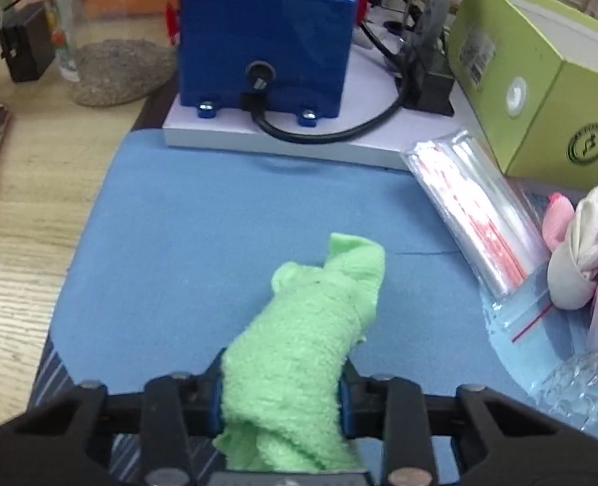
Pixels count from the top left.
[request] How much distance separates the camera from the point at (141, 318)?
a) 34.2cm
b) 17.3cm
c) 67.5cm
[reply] b
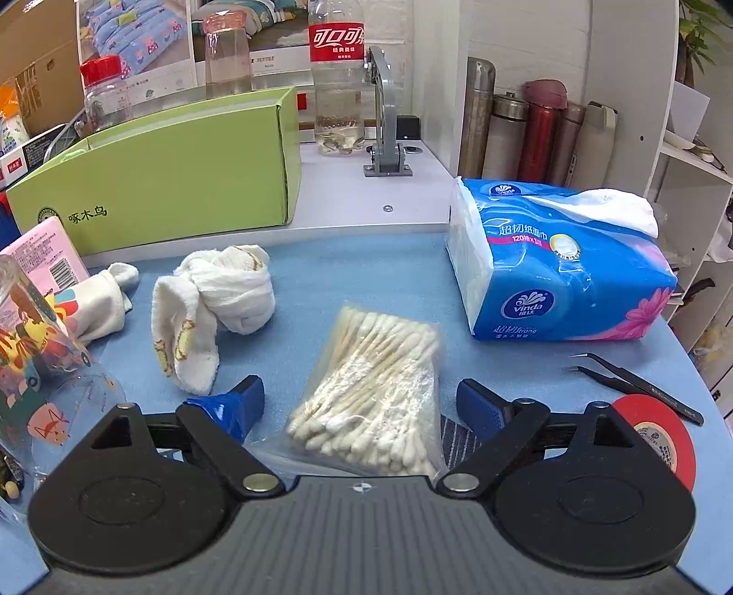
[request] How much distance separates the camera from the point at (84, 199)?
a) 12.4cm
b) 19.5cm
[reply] b
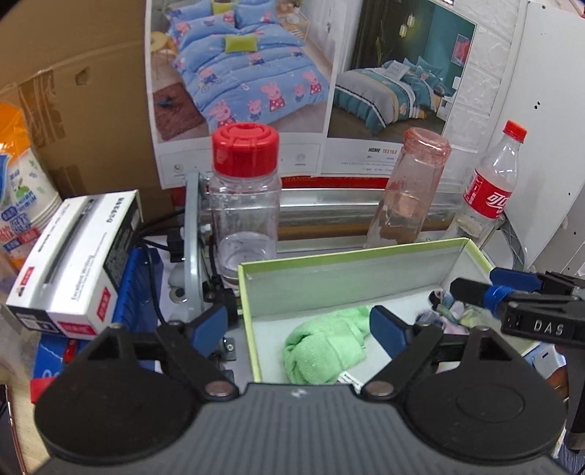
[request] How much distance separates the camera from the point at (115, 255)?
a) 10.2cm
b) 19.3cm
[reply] b
